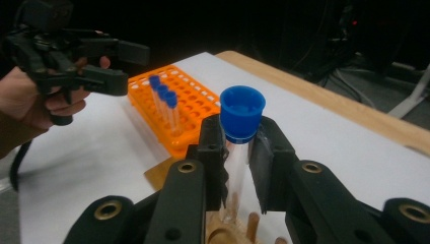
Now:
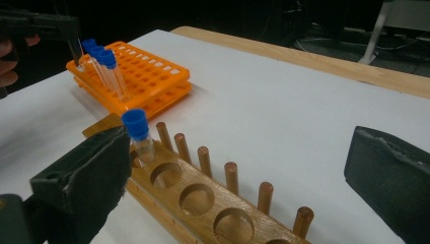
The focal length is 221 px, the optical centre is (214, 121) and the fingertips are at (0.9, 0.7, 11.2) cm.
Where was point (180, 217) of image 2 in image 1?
out of view
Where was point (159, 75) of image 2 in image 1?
[210, 111]
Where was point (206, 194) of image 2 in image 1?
out of view
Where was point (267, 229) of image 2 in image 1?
out of view
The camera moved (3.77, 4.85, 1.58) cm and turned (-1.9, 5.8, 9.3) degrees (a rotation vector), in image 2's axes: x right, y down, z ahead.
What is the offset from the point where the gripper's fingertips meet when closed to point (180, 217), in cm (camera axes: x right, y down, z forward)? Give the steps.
In image 1: out of view, so can't triangulate
Depth ≈ 13.4 cm
Right of the camera = (x - centre x) * depth / focal length = (180 - 214) * 13.4 / 221 = -2.1 cm
Down from the camera = (y - centre y) * depth / focal length = (217 - 121) * 13.4 / 221 = 5.8 cm
From the fingertips = (right, down, depth) - fingertips = (-2.1, 5.8, 13.4) - (0.9, 0.7, 11.2) = (-3.0, 5.1, 2.2) cm
Between the fingers? no
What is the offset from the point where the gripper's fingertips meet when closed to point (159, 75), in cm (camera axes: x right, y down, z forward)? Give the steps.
In image 1: (210, 111)
Lens distortion: small
Without the rotation = (210, 111) rotated by (1.9, -5.8, -9.3) degrees = (185, 106)
Parallax in y = 106 - 75 = 31 px
Pixels from centre = 106 - 121 = -15 px
Depth = (focal length * move down - pixels from centre * move ahead) / parallax = (221 * 4.85 - (-15) * 1.58) / 31 = (1071.85 - (-23.7)) / 31 = 1095.55 / 31 = 35.3 cm
Right of the camera = (x - centre x) * depth / focal length = (159 - 214) * 35.3 / 221 = -8.8 cm
Down from the camera = (y - centre y) * depth / focal length = (75 - 121) * 35.3 / 221 = -7.3 cm
From the fingertips = (right, down, depth) - fingertips = (-8.8, -7.3, 35.3) - (0.9, 0.7, 11.2) = (-9.7, -8.0, 24.1) cm
Between the fingers? no
